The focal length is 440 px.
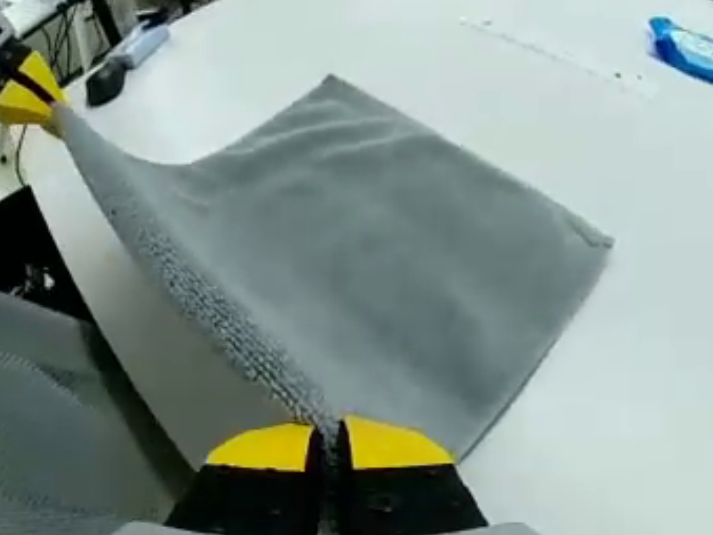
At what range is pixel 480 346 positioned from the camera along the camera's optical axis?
280mm

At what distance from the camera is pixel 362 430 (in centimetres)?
10.6

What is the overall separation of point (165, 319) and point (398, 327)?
0.577ft

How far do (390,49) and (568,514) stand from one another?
0.52m

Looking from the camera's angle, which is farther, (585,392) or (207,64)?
(207,64)

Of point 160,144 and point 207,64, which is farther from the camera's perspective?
point 207,64

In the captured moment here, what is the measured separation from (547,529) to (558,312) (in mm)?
147

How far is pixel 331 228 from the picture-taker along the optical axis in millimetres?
347

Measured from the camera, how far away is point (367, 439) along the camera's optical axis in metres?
0.10

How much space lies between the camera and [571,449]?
0.24 metres

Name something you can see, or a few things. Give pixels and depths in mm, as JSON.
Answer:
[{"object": "towel", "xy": [335, 258], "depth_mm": 331}]

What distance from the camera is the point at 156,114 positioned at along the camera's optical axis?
0.49 metres

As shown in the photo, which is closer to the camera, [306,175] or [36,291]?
[306,175]

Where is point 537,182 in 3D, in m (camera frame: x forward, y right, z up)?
(0.363, 0.159, 0.071)

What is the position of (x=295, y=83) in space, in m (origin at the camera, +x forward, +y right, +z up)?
(0.487, -0.069, 0.215)

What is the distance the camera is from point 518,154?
1.257 ft

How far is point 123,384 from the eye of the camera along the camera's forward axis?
30.0 centimetres

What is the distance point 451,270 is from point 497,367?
79 millimetres
